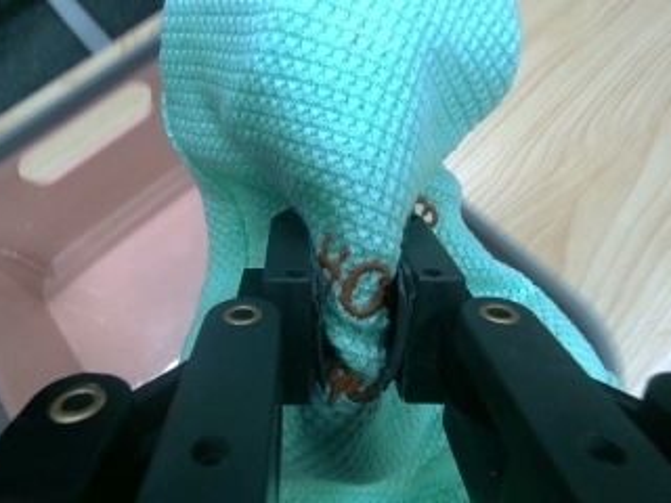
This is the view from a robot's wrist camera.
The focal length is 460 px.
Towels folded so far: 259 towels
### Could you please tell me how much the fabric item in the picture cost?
Can't tell from the photo

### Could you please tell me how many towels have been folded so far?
So far, 259 towels have been folded.

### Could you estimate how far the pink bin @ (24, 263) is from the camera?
The z-distance from the camera to the pink bin @ (24, 263) is 27.0 cm.

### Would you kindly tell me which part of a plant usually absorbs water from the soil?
The roots usually absorb water from the soil.

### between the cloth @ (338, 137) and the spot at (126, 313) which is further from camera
In this photo, of the cloth @ (338, 137) and the spot at (126, 313), the more distant one is the spot at (126, 313).

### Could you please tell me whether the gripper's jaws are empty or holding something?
Holding something

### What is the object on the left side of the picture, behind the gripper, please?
A pink bin

